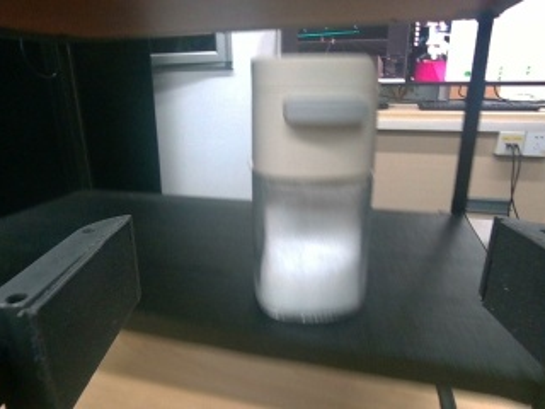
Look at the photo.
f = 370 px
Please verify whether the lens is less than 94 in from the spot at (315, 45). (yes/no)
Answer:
Yes
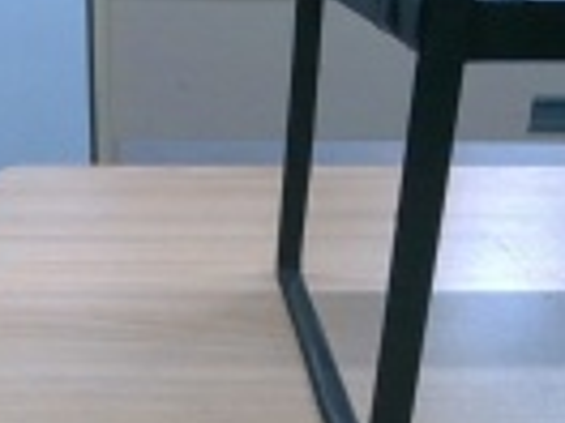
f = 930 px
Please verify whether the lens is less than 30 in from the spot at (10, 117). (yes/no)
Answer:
No
